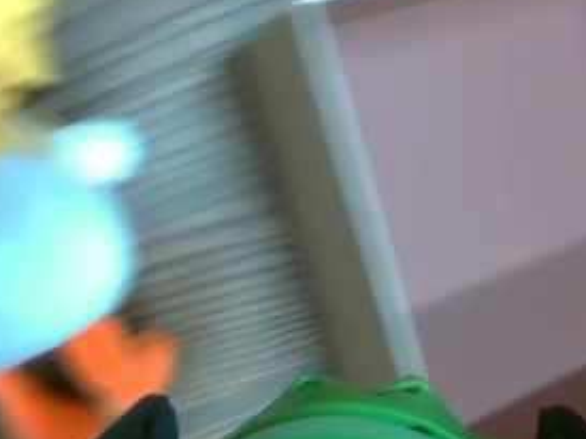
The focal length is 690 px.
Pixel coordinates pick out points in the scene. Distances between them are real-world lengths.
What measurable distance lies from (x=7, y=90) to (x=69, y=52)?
0.162ft

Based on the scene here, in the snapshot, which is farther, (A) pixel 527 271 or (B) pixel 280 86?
(A) pixel 527 271

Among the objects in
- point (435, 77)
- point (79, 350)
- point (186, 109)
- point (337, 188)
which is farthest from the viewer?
point (435, 77)

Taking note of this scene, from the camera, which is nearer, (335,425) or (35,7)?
(335,425)

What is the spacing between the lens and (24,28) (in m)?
0.217

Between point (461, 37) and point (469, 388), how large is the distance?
0.156 meters

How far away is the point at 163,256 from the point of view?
0.270 m

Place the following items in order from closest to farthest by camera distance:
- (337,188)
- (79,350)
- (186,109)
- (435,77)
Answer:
(337,188) < (79,350) < (186,109) < (435,77)

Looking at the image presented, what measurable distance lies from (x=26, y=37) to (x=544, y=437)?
7.57 inches

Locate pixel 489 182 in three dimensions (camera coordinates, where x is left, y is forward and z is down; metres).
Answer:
(-0.088, 0.302, -0.017)

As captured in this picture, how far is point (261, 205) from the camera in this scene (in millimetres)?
278

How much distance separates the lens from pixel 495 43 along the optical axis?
0.977 feet

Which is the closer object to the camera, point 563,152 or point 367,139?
point 367,139

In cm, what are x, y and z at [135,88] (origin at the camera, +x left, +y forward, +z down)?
(5.8, 26.2, -4.9)

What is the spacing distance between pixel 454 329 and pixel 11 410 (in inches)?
6.93

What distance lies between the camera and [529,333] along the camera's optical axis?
1.031 feet

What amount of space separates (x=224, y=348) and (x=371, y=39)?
0.454 feet

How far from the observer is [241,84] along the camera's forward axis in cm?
27.2

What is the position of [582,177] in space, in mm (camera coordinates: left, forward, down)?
(-138, 316, -20)

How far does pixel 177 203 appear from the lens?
0.885 ft

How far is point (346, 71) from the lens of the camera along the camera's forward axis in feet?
0.918

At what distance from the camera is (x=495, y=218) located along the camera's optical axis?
1.000ft

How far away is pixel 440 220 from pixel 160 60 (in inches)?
5.22
